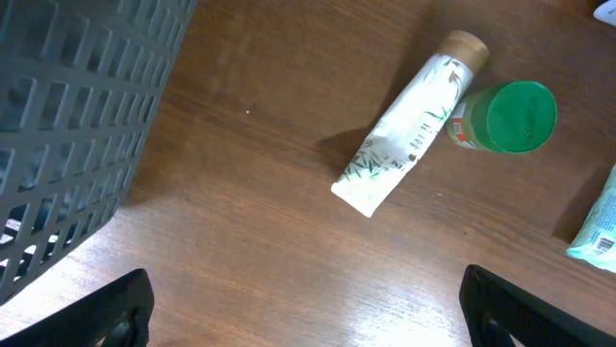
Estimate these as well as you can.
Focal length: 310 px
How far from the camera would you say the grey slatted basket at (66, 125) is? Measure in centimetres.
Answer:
18.7 cm.
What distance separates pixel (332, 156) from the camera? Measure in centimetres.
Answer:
Approximately 36.4 cm.
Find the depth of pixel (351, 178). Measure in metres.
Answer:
I'd estimate 0.328 m.
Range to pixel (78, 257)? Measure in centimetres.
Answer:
It's 37.2 cm away.
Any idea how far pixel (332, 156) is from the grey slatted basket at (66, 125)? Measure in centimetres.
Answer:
Around 24.8 cm.
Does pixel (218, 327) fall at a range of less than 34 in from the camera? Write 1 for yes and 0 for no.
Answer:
1
